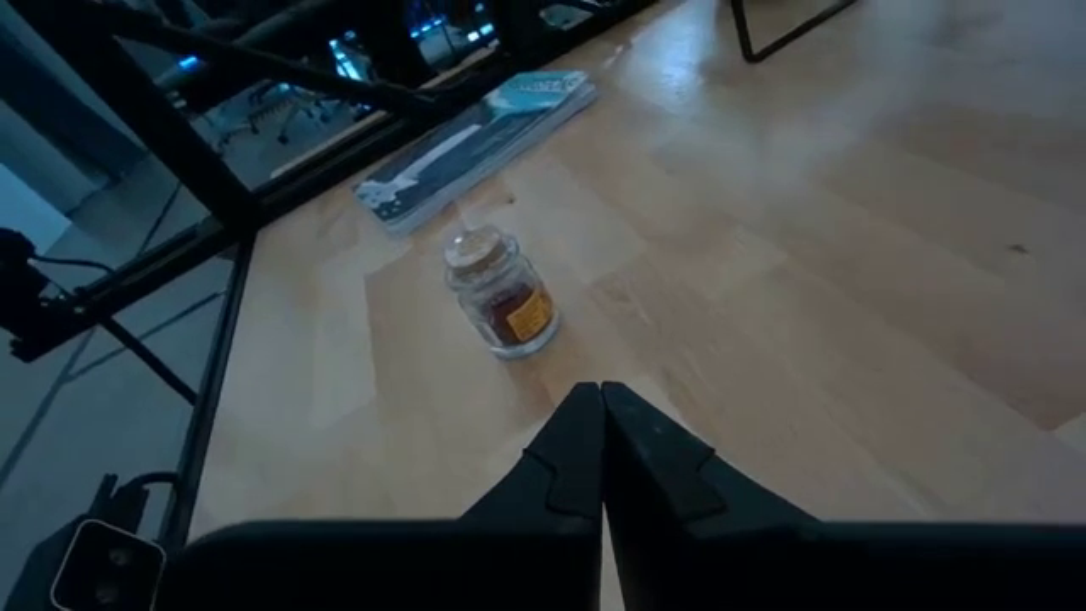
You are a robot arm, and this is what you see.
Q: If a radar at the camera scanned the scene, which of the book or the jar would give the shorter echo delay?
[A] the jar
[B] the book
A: [A]
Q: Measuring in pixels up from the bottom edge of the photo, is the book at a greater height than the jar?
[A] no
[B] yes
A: [B]
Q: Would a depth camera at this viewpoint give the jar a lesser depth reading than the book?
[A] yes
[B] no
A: [A]
